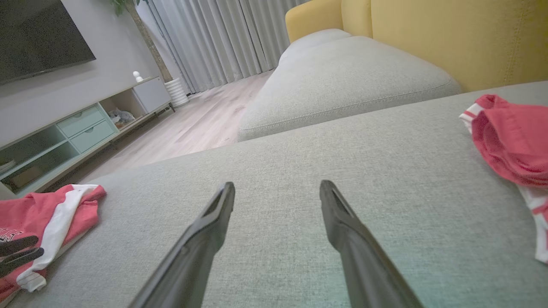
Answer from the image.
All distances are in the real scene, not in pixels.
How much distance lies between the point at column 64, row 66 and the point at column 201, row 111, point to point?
1.30 m
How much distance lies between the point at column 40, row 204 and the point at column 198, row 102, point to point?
2.90 m
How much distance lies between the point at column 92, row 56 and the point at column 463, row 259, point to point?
3.13 m
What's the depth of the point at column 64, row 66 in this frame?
1.89 m
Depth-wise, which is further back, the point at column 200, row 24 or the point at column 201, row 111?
the point at column 200, row 24
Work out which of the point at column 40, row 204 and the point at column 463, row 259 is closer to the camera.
the point at column 463, row 259
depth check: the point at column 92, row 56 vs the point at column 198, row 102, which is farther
the point at column 198, row 102
